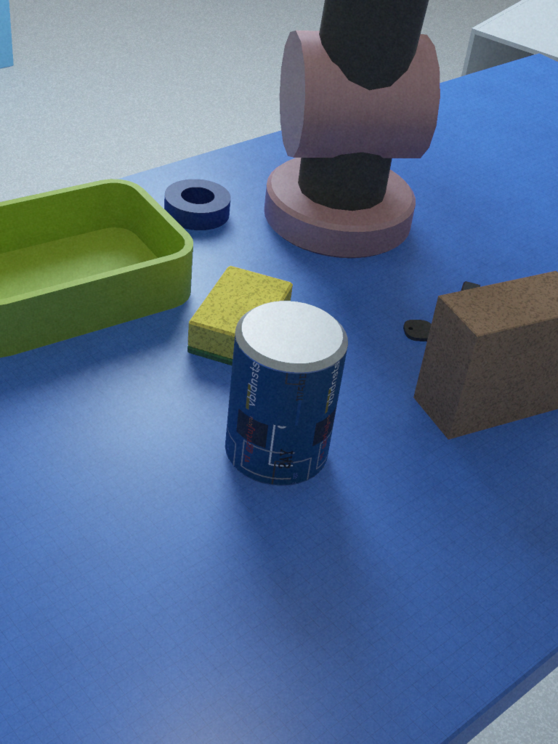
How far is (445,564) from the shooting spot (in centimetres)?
66.3

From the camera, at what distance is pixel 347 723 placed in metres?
0.567

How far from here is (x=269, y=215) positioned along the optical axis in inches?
37.50

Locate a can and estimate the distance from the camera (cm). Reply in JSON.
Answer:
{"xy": [284, 391], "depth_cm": 64.3}

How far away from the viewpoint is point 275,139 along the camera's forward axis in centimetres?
110.3

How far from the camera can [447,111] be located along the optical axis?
3.939 ft

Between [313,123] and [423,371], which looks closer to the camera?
[423,371]

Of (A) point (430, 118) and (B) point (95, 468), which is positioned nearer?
(B) point (95, 468)

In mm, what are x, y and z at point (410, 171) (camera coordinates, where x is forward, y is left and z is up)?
(1077, -139, 213)

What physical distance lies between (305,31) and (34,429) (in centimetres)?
41.2

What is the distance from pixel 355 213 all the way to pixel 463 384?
10.41 inches

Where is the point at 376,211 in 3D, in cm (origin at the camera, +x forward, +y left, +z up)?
(93.6, -9.0, 14.9)

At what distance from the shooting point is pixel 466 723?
575 millimetres

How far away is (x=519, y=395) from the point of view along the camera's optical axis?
760 millimetres

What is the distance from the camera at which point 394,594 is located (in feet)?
2.100

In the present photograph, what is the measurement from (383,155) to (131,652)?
509mm

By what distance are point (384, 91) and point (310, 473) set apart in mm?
349

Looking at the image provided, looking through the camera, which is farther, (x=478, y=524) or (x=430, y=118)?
(x=430, y=118)

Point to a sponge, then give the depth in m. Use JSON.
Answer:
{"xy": [229, 309], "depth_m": 0.801}
